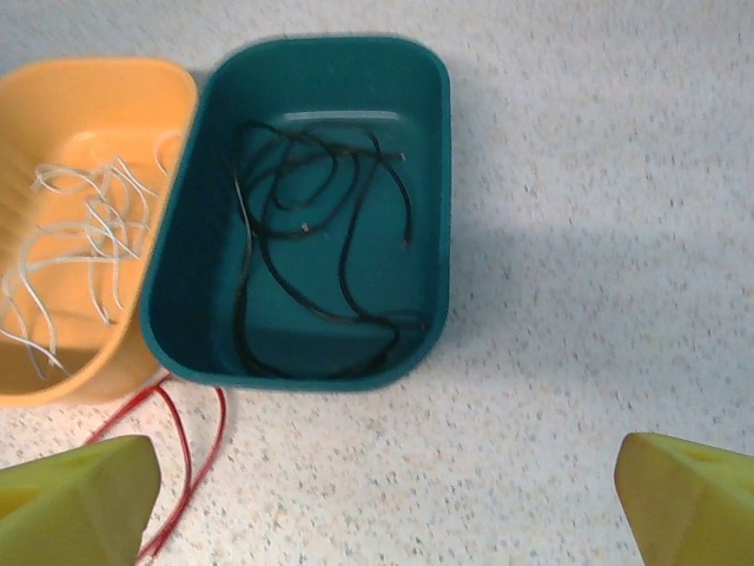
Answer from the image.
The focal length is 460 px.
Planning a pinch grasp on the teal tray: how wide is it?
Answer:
About 162mm, judging by the image.
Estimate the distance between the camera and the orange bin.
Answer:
Around 357mm.
